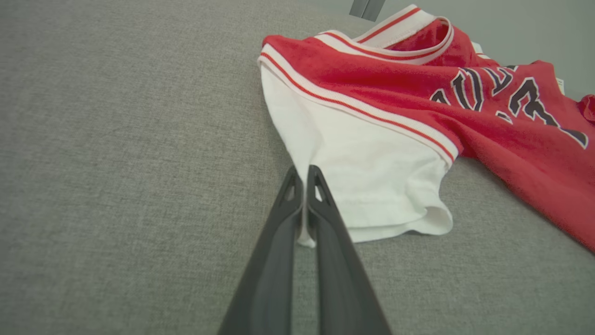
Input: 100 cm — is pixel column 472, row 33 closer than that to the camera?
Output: yes
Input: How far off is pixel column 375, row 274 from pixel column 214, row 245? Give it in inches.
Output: 3.4
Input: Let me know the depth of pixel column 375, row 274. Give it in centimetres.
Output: 11.9
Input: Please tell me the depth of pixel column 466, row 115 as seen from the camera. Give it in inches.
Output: 6.8
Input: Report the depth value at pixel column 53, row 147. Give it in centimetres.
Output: 11.6
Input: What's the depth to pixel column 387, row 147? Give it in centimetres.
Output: 15.3
